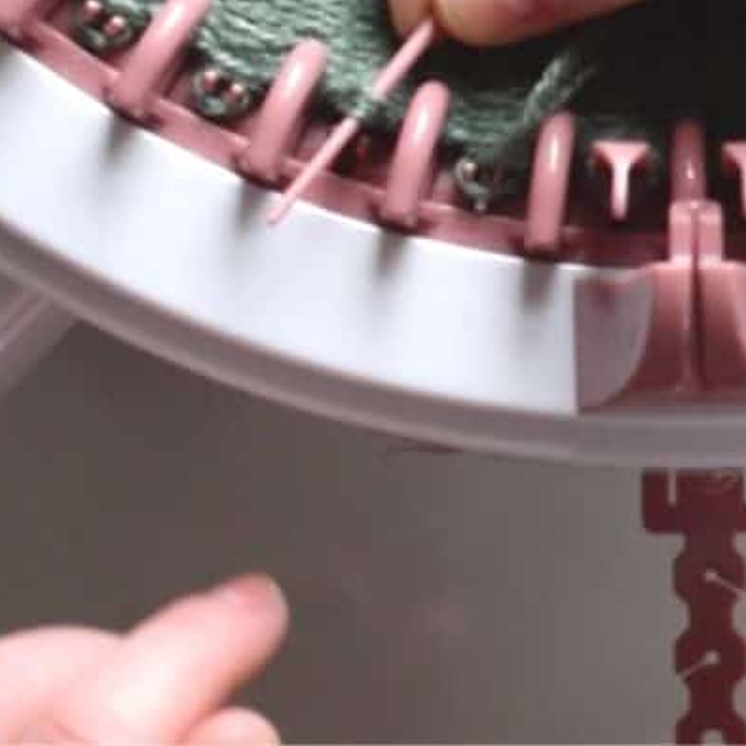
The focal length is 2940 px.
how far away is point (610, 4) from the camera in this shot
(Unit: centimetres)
40 cm
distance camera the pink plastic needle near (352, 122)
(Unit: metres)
0.41 m
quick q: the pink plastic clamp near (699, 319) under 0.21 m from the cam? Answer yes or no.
no
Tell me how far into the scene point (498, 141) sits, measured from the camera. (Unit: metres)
0.41 m
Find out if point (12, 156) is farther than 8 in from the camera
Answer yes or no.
yes
